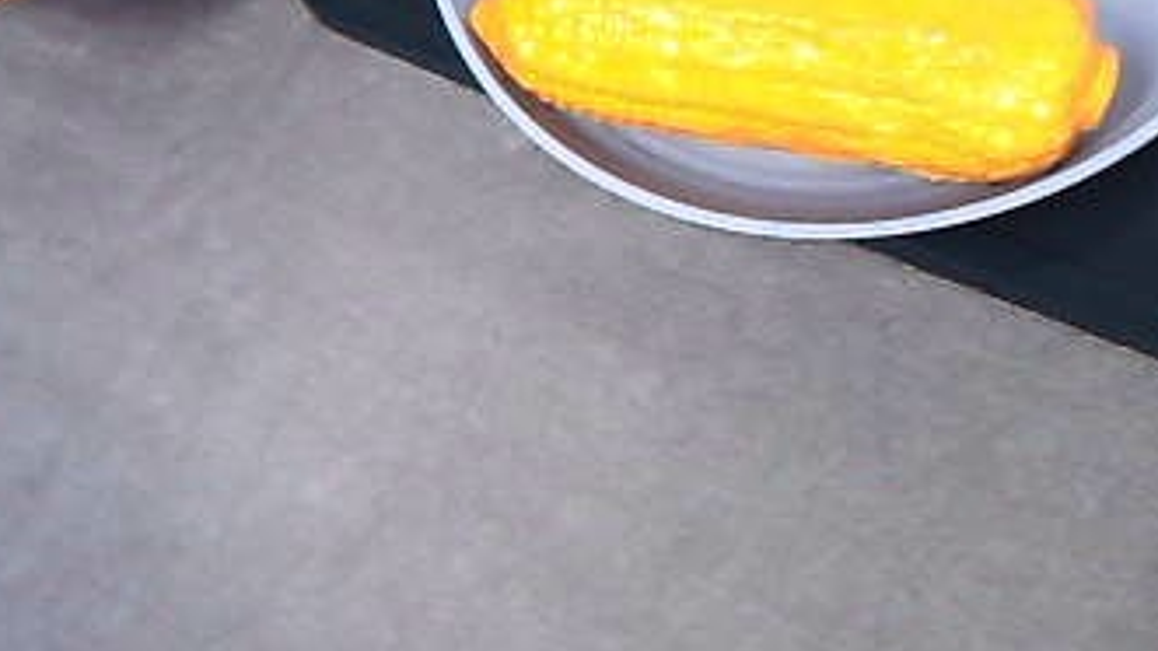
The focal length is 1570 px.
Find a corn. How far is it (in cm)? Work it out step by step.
Position in the image: (928, 61)
Edges: (474, 8), (1117, 80)
Apparent span = sqrt((1117 - 474)**2 + (80 - 8)**2) = 647 px
Real span ~ 13.7 cm
Depth = focal length * real span / apparent span = 1570 * 13.7 / 647 = 33.2 cm
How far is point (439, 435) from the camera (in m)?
0.381
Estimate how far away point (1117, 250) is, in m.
0.347
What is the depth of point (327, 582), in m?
0.378
